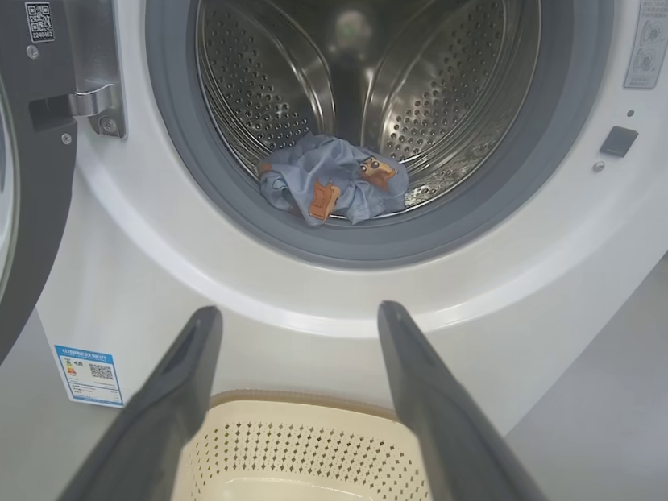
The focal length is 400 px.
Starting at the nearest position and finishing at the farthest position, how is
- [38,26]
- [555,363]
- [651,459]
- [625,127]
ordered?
[38,26] → [625,127] → [555,363] → [651,459]

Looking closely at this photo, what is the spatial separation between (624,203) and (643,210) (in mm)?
15

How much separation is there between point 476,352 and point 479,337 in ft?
0.072

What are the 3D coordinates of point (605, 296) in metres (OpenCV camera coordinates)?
(0.249, 0.043, 0.372)

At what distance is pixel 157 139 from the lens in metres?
0.285

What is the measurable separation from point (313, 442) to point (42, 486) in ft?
0.949

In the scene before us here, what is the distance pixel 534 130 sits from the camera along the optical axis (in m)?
0.307

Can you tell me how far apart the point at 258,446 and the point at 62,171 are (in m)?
0.351

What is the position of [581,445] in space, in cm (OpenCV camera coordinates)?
(37.5, 29.7, 61.3)

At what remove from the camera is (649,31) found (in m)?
0.263

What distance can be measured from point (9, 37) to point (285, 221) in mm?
219

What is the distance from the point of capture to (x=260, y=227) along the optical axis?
1.109 feet

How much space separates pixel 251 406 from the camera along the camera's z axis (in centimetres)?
41.2

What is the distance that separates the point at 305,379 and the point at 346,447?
0.302 feet

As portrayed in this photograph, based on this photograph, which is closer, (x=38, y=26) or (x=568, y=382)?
(x=38, y=26)

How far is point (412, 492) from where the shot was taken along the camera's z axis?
0.405m

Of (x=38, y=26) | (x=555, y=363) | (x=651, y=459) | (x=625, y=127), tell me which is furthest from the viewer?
(x=651, y=459)

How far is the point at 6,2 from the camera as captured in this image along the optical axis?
0.181 meters

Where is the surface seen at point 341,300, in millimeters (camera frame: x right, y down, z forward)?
(7, 50, 390)

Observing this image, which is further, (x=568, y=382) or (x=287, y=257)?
(x=568, y=382)

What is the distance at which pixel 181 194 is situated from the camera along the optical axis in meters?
0.313

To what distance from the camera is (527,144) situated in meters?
0.312

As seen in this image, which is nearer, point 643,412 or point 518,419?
point 518,419
